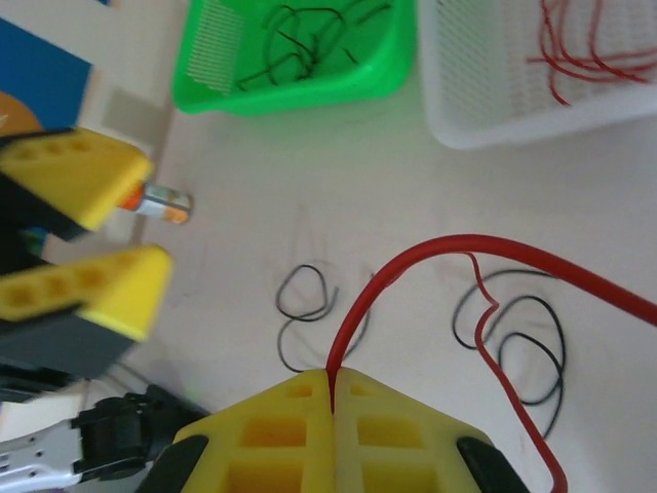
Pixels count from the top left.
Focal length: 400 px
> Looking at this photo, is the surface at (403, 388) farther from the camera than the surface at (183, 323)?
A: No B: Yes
A
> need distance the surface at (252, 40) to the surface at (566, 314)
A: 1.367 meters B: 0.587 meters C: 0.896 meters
B
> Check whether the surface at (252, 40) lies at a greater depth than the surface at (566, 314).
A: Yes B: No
A
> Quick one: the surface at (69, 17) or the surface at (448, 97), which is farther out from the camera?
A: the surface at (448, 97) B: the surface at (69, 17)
B
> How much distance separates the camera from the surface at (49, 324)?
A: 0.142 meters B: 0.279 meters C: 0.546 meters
A
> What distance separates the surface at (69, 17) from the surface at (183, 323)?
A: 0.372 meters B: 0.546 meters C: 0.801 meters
B
